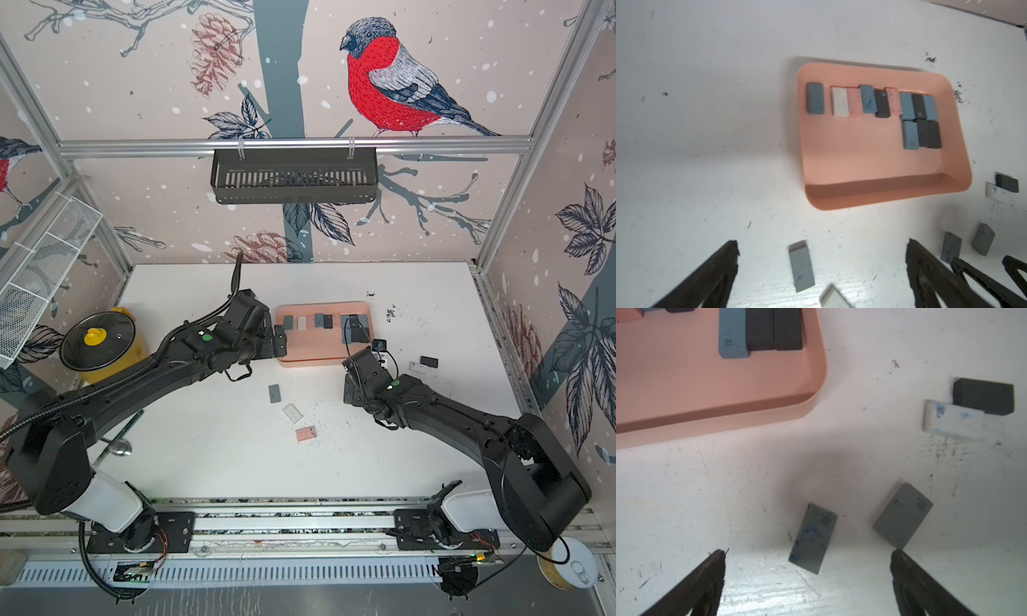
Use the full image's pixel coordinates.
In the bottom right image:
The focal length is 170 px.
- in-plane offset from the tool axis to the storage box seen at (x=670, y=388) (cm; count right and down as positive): [-12.9, -7.2]
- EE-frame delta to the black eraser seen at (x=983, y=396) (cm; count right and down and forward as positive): [15.1, -6.7, 9.6]
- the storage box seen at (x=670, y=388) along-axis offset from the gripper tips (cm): 10.6
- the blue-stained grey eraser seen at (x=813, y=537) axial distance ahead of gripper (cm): 3.3
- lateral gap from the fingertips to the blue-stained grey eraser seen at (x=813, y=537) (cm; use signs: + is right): 0.4
